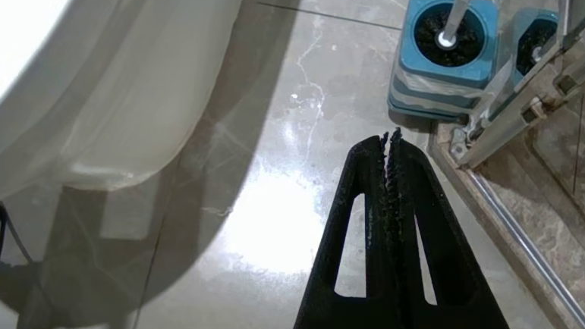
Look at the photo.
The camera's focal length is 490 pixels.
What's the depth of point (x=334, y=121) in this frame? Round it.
Roughly 69 cm
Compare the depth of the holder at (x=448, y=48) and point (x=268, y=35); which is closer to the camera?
The holder at (x=448, y=48)
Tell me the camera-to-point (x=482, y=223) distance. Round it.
Roughly 63 cm
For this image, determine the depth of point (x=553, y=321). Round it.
Roughly 59 cm
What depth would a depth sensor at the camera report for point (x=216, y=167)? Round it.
Roughly 68 cm
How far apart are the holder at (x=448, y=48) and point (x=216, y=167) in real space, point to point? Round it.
Roughly 34 cm
